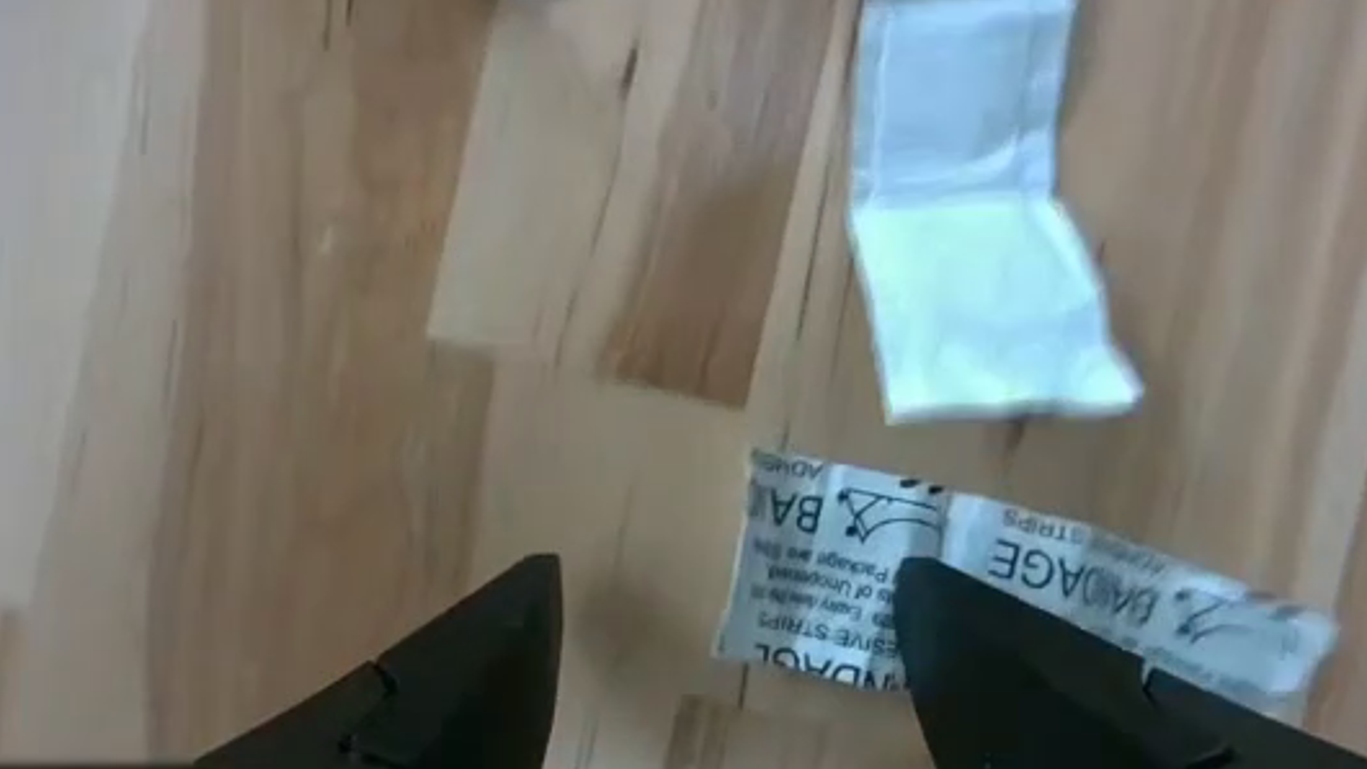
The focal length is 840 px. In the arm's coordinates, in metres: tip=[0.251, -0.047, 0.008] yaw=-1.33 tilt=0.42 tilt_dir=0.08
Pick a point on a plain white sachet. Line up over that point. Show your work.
Plain white sachet: at (973, 274)
Going straight down, the gripper lands at: (728, 605)
Offset right in the picture ≈ 0.031 m
Offset up in the picture ≈ 0.042 m
Picture right, in the arm's axes = (cos(yaw), sin(yaw)) = (cos(-1.33), sin(-1.33)) = (0.238, -0.971)
Picture up, in the arm's axes = (-sin(yaw), cos(yaw)) = (0.971, 0.238)
Move = offset right × picture right + offset up × picture up = 0.031 × (0.238, -0.971) + 0.042 × (0.971, 0.238) = (0.048, -0.020) m
New position = tip + move = (0.251, -0.047) + (0.048, -0.020) = (0.299, -0.067) m
Length of the move = √(0.048² + (-0.020)²) = 0.052 m
Lined up before moving (within 0.02 m)? 0.052 ≥ 0.02, so no
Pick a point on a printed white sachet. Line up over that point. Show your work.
Printed white sachet: at (852, 563)
Going straight down, the gripper lands at: (728, 605)
Offset right in the picture ≈ 0.017 m
Offset up in the picture ≈ 0.005 m
Picture right, in the arm's axes = (cos(yaw), sin(yaw)) = (cos(-1.33), sin(-1.33)) = (0.238, -0.971)
Picture up, in the arm's axes = (-sin(yaw), cos(yaw)) = (0.971, 0.238)
Move = offset right × picture right + offset up × picture up = 0.017 × (0.238, -0.971) + 0.005 × (0.971, 0.238) = (0.009, -0.015) m
New position = tip + move = (0.251, -0.047) + (0.009, -0.015) = (0.260, -0.062) m
Length of the move = √(0.009² + (-0.015)²) = 0.017 m
Lined up before moving (within 0.02 m)? 0.017 < 0.02, so yes
